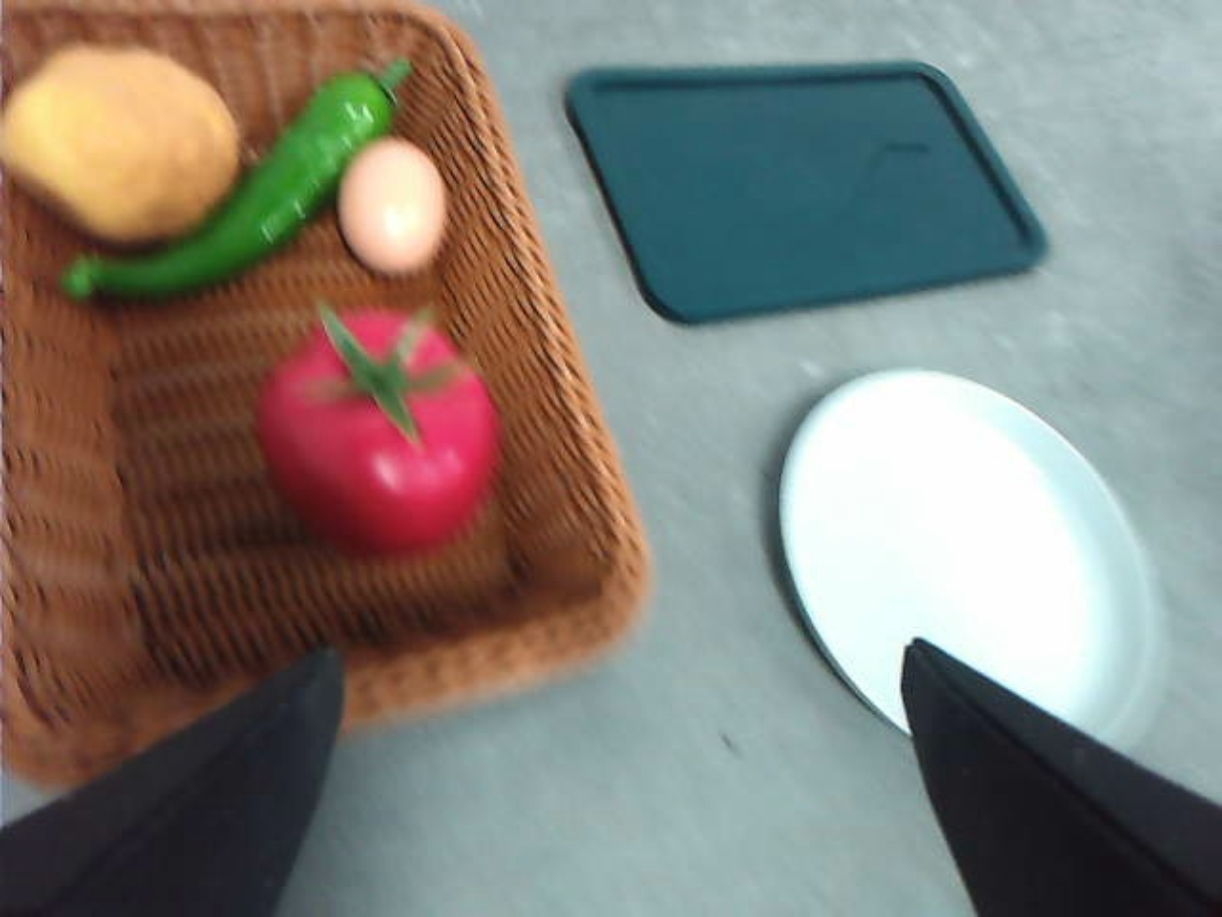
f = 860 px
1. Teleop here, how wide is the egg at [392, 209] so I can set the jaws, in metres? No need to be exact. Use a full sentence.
In reality, the egg at [392, 209] is 0.04 metres wide.
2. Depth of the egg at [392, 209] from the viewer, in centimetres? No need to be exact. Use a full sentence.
The egg at [392, 209] is at a depth of 35 centimetres.
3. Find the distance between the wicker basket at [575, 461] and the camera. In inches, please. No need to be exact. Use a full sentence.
In this image, the depth of the wicker basket at [575, 461] is roughly 12 inches.
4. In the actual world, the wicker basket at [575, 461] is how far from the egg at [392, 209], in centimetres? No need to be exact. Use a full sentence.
Measured point to point, the wicker basket at [575, 461] and the egg at [392, 209] are 13 centimetres apart.
